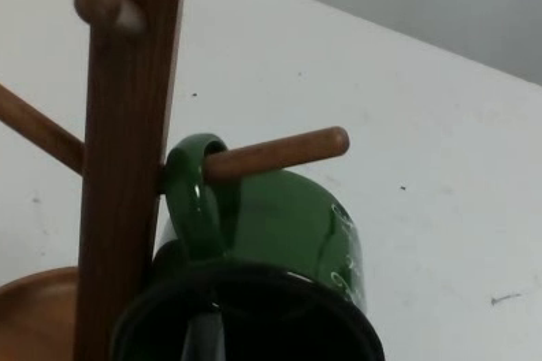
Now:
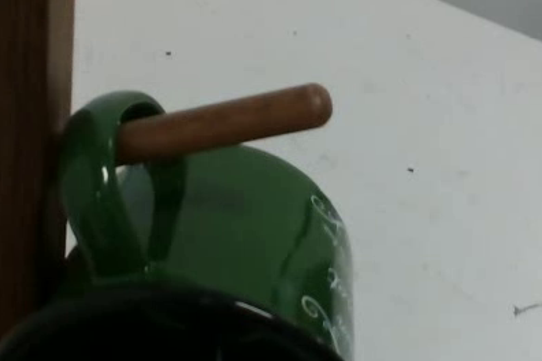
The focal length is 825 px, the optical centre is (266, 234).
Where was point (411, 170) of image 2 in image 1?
[403, 188]
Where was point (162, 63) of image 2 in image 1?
[190, 103]
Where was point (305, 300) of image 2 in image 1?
[333, 274]
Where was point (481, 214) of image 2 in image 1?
[463, 223]
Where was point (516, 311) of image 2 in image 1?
[493, 301]
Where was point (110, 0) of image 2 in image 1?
hidden
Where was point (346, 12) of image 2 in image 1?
[344, 54]
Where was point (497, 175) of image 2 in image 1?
[476, 191]
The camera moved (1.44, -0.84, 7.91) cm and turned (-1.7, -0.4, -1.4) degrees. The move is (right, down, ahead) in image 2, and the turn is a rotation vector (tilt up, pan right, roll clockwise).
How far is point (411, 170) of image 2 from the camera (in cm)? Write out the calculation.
Match in image 1: (403, 188)
Lens distortion: small
With the camera's turn undone = (403, 188) rotated by (1.7, 0.4, 1.4) degrees = (411, 167)
Shift in y = 167 - 170 = -3 px, too small to triangulate
Depth ≈ 43.4 cm
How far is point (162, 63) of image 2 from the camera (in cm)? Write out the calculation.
Match in image 1: (190, 103)
Lens distortion: small
With the camera's turn undone = (190, 103) rotated by (1.7, 0.4, 1.4) degrees = (199, 76)
Shift in x = 199 - 162 = 37 px
Pixels from centre = 199 - 266 = -67 px
Depth = (focal length × move right - pixels from centre × move ahead) / shift = (825 × 1.44 - (-67) × 7.91) / 37 = (1188 - (-529.97)) / 37 = 1717.97 / 37 = 46.4 cm
